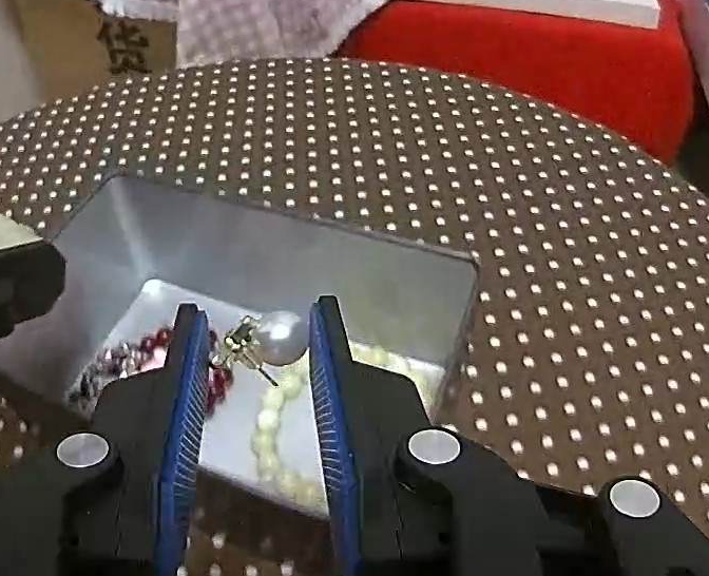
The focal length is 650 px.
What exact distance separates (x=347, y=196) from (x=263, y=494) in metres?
0.195

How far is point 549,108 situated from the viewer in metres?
0.367

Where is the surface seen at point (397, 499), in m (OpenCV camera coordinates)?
(0.006, 0.026, 0.077)

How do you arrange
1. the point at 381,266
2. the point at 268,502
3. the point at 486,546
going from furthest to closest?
the point at 381,266
the point at 268,502
the point at 486,546

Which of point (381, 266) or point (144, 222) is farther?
point (144, 222)

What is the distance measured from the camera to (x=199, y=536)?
0.703ft

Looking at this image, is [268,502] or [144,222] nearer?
[268,502]

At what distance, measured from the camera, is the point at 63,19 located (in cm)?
93.2

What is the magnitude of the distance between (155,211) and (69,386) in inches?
3.18

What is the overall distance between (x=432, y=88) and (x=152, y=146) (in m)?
0.170

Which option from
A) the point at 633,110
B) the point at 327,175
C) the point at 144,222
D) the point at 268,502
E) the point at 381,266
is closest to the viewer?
the point at 268,502

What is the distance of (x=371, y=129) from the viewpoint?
35.9 centimetres

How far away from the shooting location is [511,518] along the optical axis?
70 millimetres

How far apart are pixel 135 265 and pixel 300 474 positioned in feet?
0.378

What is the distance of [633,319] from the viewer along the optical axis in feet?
0.886

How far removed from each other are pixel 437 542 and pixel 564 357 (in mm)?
203

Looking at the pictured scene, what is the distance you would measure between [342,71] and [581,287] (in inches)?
8.29

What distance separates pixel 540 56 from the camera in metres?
1.169

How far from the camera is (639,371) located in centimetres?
25.3

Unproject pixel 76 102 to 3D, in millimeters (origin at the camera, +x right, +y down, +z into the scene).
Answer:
(-181, -119, 388)

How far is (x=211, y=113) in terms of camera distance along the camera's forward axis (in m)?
0.373

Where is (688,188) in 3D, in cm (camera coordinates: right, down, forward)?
(18.3, -4.5, 31.9)

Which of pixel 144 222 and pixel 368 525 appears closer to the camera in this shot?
pixel 368 525
